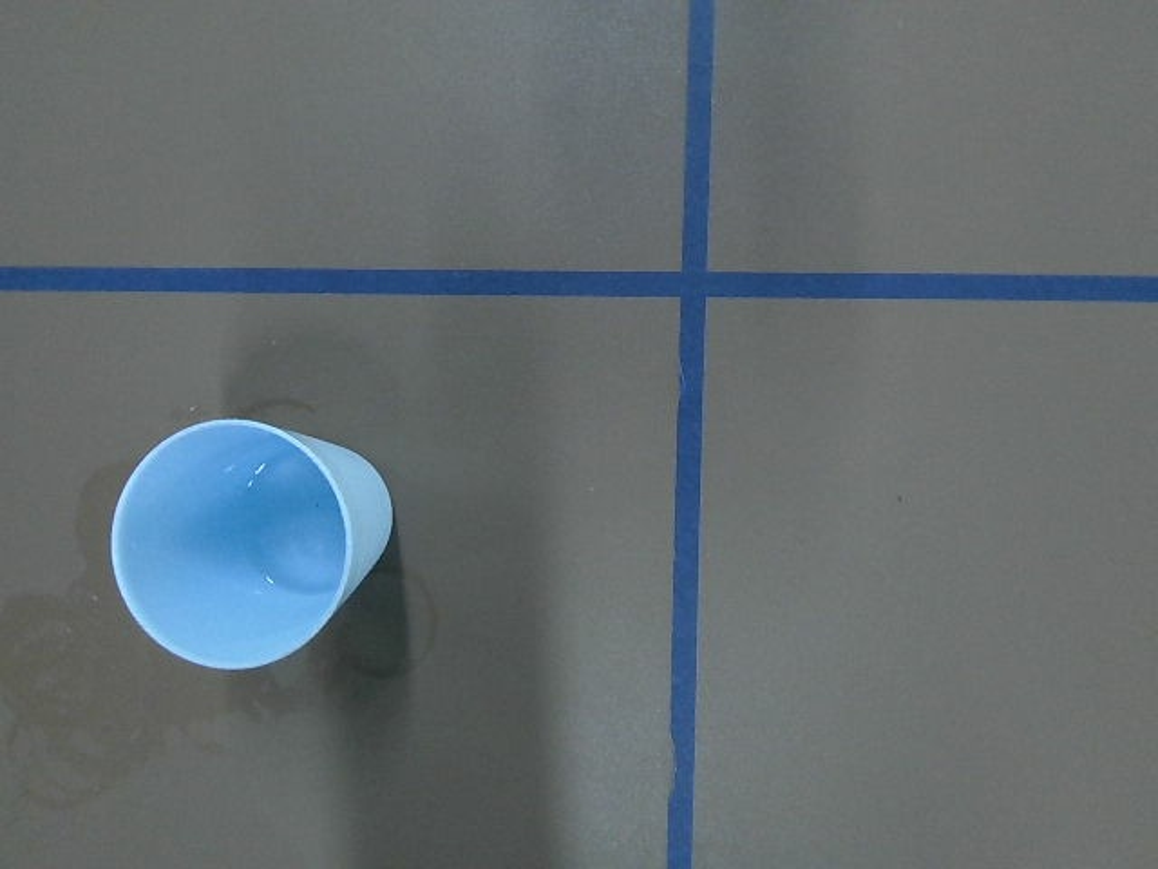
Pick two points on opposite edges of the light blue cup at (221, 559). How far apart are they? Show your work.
Physical size ~ 7.9 cm
Endpoints: (159, 643), (312, 439)
Size in the image = sqrt((312 - 159)**2 + (643 - 439)**2) = 255 px
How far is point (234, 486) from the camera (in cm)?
31.7
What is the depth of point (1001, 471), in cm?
32.7
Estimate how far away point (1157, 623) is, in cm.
32.5
